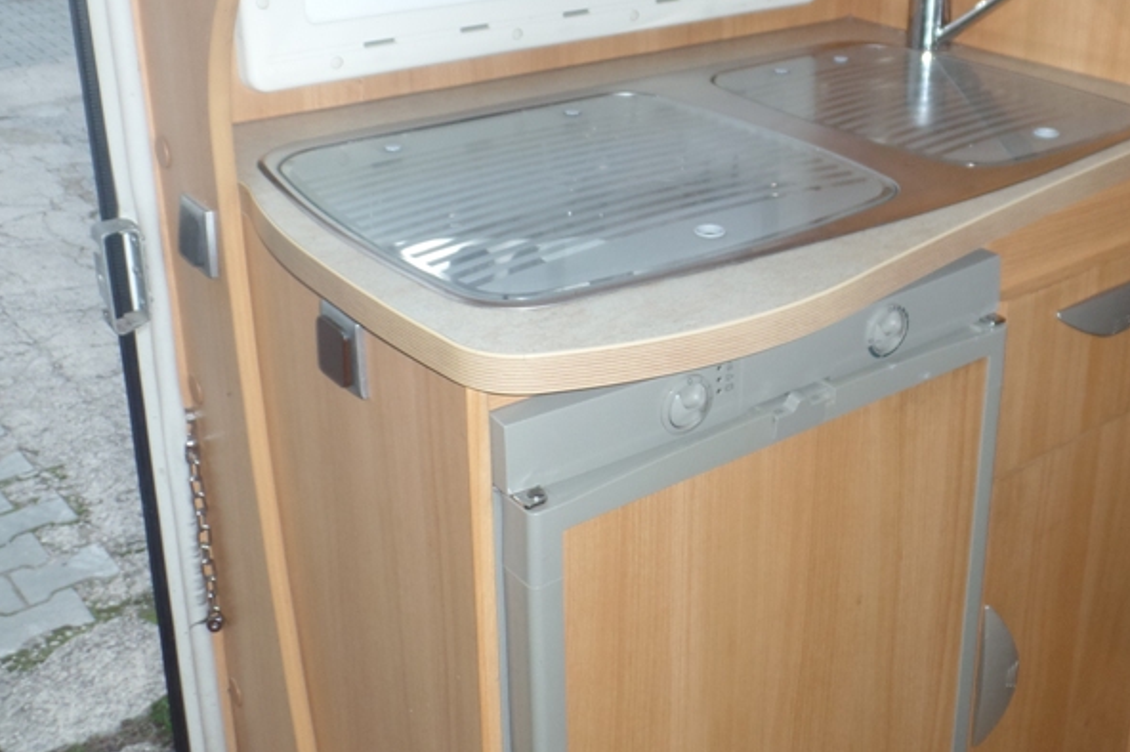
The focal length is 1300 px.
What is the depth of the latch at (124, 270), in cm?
116.1
